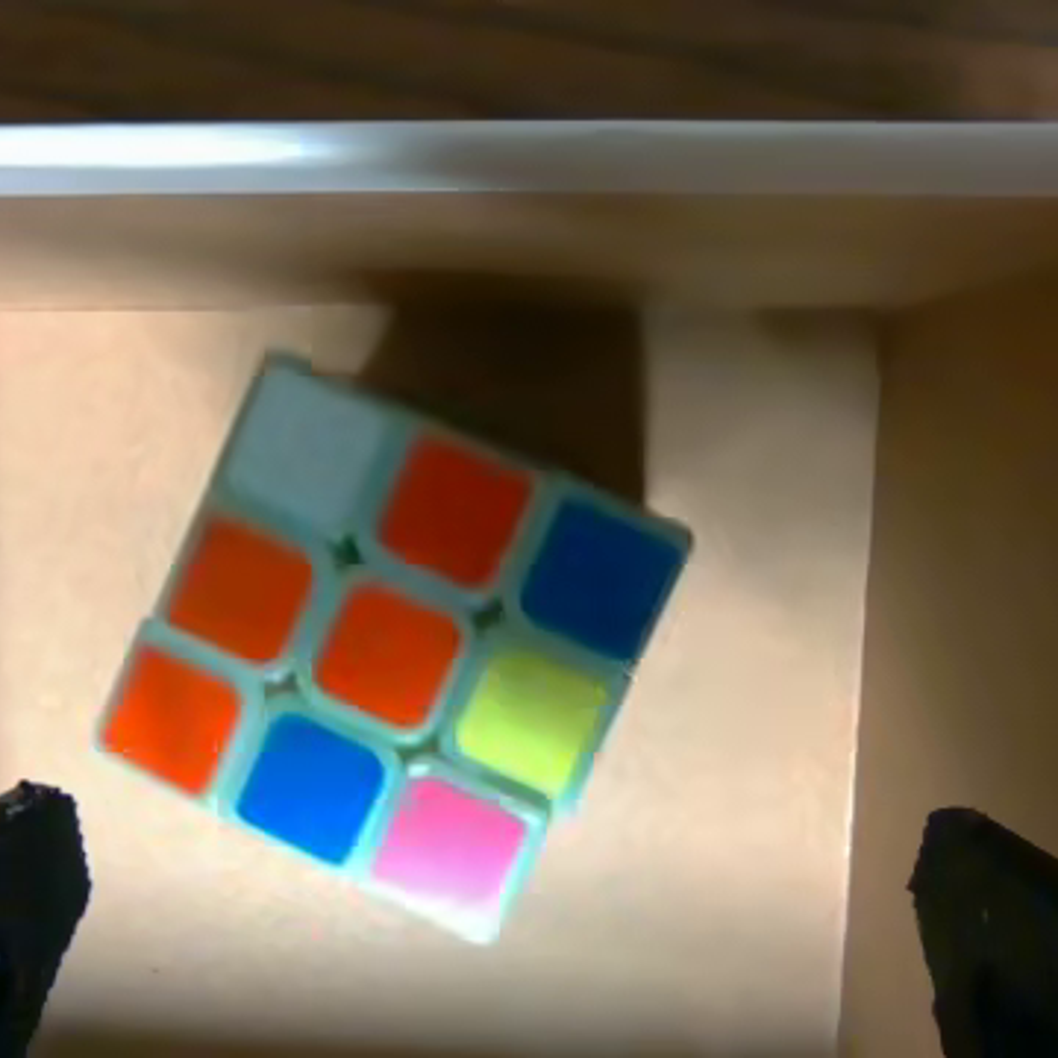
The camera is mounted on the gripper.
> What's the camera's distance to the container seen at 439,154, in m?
0.07
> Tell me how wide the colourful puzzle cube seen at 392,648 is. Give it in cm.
6
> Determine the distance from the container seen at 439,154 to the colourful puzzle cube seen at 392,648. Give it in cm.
6
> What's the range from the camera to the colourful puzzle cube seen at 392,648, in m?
0.11
